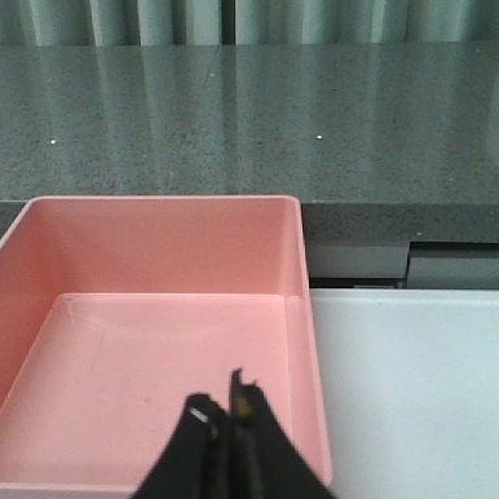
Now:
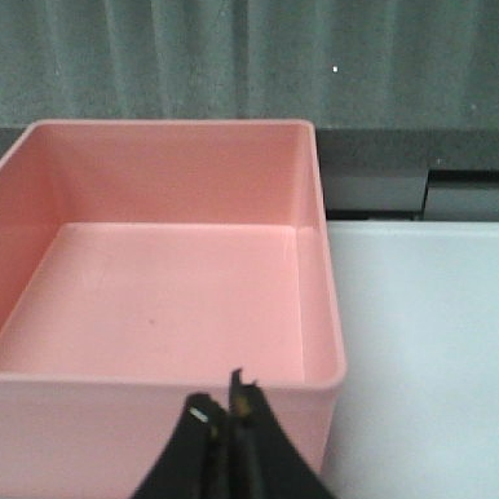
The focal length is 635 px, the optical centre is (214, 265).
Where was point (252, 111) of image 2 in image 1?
[241, 184]
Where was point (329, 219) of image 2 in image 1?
[313, 288]
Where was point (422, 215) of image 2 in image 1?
[405, 282]
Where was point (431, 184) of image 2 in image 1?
[413, 253]
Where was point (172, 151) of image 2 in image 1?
[164, 226]
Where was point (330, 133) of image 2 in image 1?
[315, 207]
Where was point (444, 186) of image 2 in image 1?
[425, 255]
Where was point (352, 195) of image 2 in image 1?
[337, 264]
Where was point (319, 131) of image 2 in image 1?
[305, 205]
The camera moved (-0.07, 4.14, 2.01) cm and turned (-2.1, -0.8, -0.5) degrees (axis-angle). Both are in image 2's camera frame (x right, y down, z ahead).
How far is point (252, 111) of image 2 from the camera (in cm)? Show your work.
Same point in image 1: (241, 184)
Lens distortion: small
With the camera's turn undone = (241, 184) rotated by (2.1, 0.8, 0.5) degrees = (251, 160)
Shift in y = 160 - 111 = 49 px
Pixels from centre = 160 - 265 = -105 px
Depth = (focal length * move down - pixels from centre * move ahead) / shift = (635 * 4.14 - (-105) * 2.01) / 49 = (2628.9 - (-211.05)) / 49 = 2839.95 / 49 = 58.0 cm
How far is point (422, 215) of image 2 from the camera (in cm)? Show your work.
Same point in image 1: (405, 282)
Lens distortion: small
With the camera's turn undone = (405, 282) rotated by (2.1, 0.8, 0.5) degrees = (415, 260)
Shift in y = 260 - 215 = 45 px
Pixels from centre = 260 - 265 = -5 px
Depth = (focal length * move down - pixels from centre * move ahead) / shift = (635 * 4.14 - (-5) * 2.01) / 45 = (2628.9 - (-10.05)) / 45 = 2638.95 / 45 = 58.6 cm
